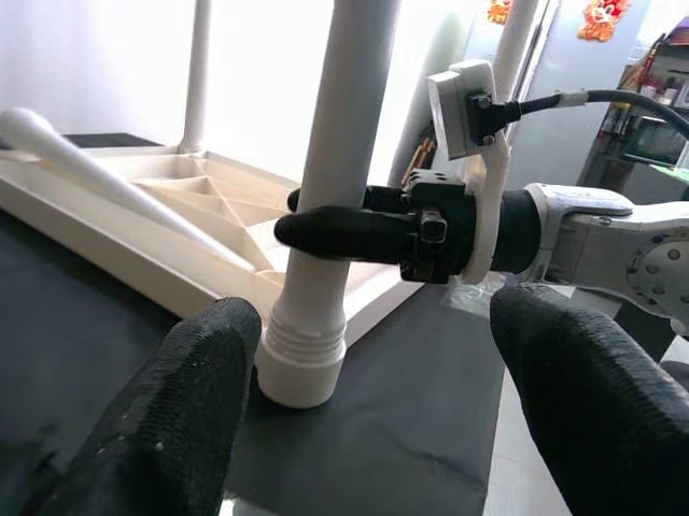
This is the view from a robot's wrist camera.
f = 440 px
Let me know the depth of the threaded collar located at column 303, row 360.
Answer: As far as I can tell, the threaded collar located at column 303, row 360 is 0.264 m from the camera.
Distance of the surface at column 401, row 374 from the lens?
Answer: Relative to the camera, the surface at column 401, row 374 sits at a depth of 0.330 m.
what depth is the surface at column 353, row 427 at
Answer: The camera's distance to the surface at column 353, row 427 comes out to 0.267 m.
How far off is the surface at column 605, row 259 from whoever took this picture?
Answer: The camera depth at the surface at column 605, row 259 is 0.243 m.
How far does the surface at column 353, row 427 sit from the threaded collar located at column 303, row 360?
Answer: The distance separating the threaded collar located at column 303, row 360 and the surface at column 353, row 427 is roughly 0.052 m.
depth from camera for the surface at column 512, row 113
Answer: The surface at column 512, row 113 has a depth from the camera of 0.211 m.
